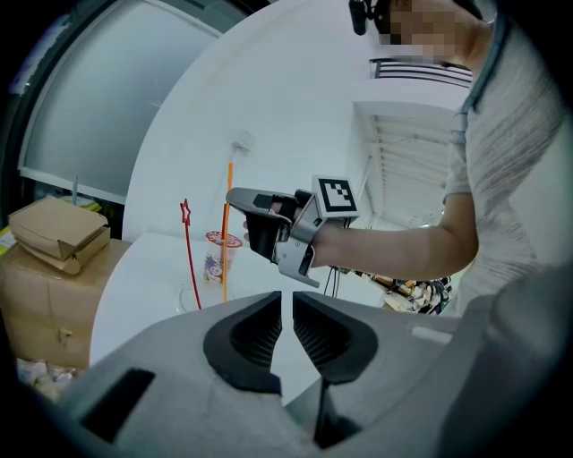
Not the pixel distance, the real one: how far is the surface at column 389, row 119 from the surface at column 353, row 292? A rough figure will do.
83 in
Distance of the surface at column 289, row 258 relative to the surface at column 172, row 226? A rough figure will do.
22 in
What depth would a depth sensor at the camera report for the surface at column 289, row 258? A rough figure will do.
7 in
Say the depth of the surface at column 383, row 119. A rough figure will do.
51 in
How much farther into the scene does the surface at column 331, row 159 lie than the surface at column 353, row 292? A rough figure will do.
21 in
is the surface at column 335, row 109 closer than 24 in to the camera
no
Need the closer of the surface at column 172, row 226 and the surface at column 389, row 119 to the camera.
the surface at column 172, row 226
